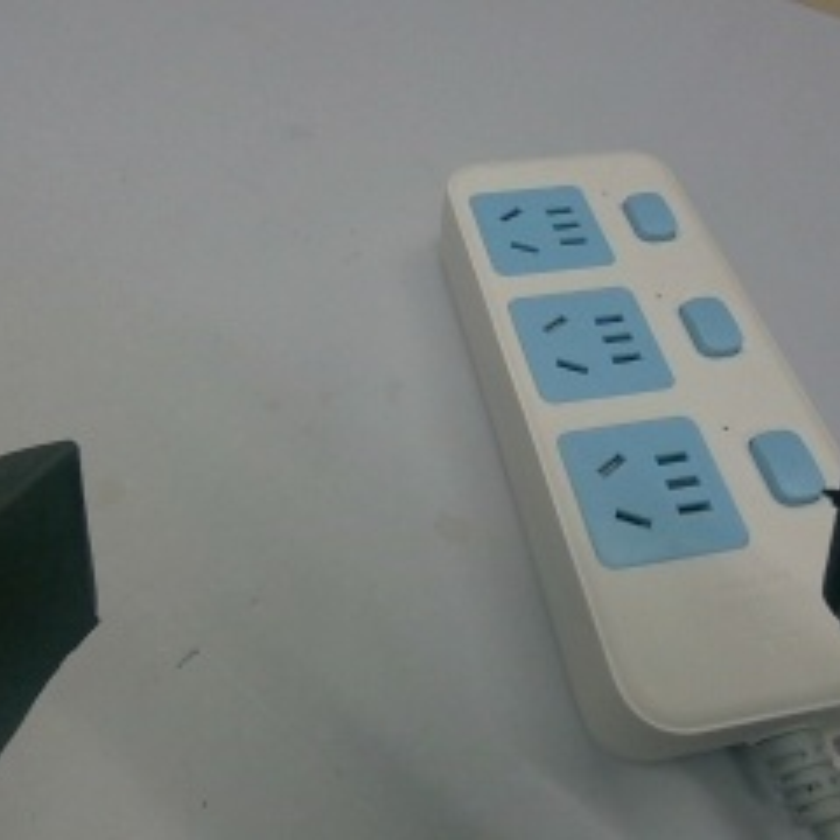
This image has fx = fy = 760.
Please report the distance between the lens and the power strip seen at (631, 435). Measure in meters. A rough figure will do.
Maybe 0.17 meters.
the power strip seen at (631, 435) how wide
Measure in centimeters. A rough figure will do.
7 centimeters
